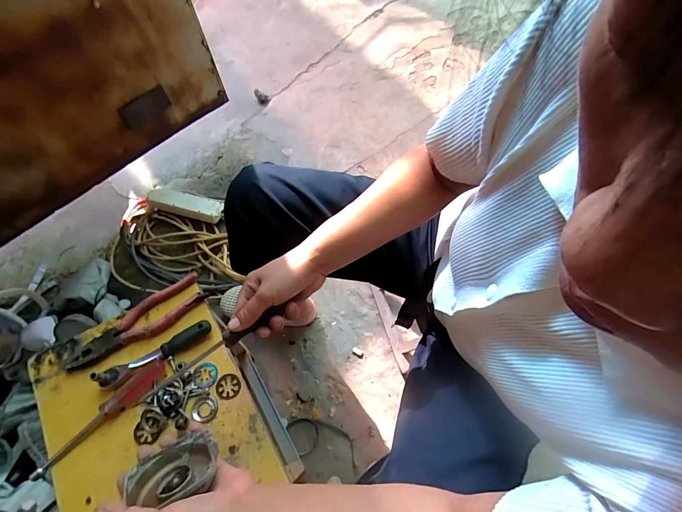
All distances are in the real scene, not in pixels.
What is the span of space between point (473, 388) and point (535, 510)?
0.714 ft

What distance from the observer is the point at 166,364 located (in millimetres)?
470

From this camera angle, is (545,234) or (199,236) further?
(199,236)

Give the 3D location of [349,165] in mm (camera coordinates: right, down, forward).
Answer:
(28, -312, 1192)

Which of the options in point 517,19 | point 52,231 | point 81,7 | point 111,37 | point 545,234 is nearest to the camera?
point 545,234

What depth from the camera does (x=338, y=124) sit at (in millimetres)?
1273

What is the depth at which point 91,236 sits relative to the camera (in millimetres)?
1149

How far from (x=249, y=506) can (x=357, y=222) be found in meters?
0.301

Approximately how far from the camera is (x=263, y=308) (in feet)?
1.284

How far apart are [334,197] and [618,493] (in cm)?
44.4

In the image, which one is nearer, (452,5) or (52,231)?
(52,231)

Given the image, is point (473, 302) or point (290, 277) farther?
point (290, 277)

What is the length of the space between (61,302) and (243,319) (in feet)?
2.436

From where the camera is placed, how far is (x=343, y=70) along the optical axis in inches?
55.01

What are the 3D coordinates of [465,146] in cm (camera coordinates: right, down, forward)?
(11.6, -10.1, 32.2)

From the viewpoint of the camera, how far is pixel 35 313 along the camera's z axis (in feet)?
3.141

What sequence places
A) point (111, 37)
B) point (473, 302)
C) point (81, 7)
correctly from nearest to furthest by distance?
1. point (473, 302)
2. point (81, 7)
3. point (111, 37)

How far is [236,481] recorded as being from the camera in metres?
0.337

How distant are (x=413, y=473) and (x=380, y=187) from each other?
0.336 meters

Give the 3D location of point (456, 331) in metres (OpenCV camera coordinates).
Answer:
(0.129, 0.085, 0.387)

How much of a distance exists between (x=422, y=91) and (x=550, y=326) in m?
1.277

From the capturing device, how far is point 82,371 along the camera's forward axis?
464 millimetres

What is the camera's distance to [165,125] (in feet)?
3.356
